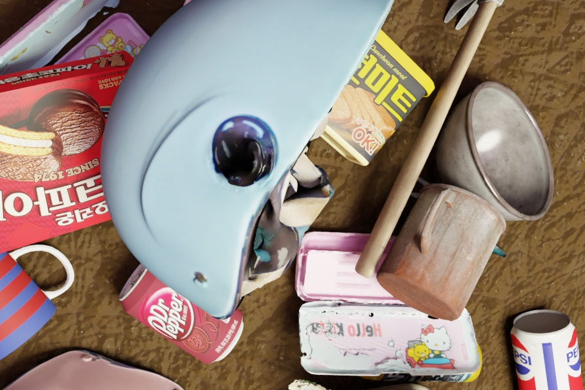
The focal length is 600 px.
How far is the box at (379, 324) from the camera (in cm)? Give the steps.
Opposite edges: (298, 315), (470, 315)
True span ≈ 18.3 cm
Span in the image = 470 - 298 = 172 px
Depth = focal length · true span / span in the image = 600 · 18.3 / 172 = 63.8 cm
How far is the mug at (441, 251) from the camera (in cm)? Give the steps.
Opposite edges: (471, 193), (412, 308)
True span ≈ 12.3 cm
Span in the image = √((471 - 412)² + (308 - 193)²) = 129 px
Depth = focal length · true span / span in the image = 600 · 12.3 / 129 = 57.2 cm
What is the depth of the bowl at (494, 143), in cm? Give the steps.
Opposite edges: (505, 86), (505, 219)
True span ≈ 13.7 cm
Span in the image = 219 - 86 = 133 px
Depth = focal length · true span / span in the image = 600 · 13.7 / 133 = 61.8 cm
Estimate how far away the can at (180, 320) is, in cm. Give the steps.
Opposite edges: (123, 287), (236, 343)
True span ≈ 12.4 cm
Span in the image = √((236 - 123)² + (343 - 287)²) = 126 px
Depth = focal length · true span / span in the image = 600 · 12.4 / 126 = 59.0 cm
